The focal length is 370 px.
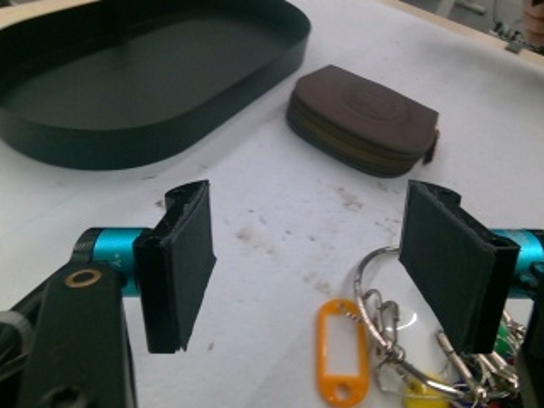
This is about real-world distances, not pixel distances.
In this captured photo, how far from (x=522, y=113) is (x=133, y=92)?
0.372 m

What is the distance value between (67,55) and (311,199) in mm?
229

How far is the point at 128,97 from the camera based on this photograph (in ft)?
0.893

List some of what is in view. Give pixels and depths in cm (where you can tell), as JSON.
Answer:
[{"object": "key ring", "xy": [378, 339]}, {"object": "pouch", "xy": [361, 119], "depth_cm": 25.6}]

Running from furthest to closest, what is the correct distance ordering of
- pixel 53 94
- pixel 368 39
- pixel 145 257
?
pixel 368 39 → pixel 53 94 → pixel 145 257

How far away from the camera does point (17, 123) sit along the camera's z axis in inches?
7.76

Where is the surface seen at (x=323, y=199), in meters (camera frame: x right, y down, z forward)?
(0.033, -0.003, 0.235)

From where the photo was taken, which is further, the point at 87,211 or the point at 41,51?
the point at 41,51

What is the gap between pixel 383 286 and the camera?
0.648 ft

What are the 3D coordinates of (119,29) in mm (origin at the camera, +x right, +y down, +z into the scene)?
(-134, -153, 324)

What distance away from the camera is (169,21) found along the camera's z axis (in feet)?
1.208

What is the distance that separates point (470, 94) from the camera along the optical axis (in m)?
0.379

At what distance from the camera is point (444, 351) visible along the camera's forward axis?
0.177m

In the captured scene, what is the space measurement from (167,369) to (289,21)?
35.0 cm

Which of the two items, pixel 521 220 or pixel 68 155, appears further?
pixel 521 220

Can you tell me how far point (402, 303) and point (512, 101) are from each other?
31.4 centimetres

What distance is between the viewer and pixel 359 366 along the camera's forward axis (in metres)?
0.165

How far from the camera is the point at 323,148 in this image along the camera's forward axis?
0.265 meters
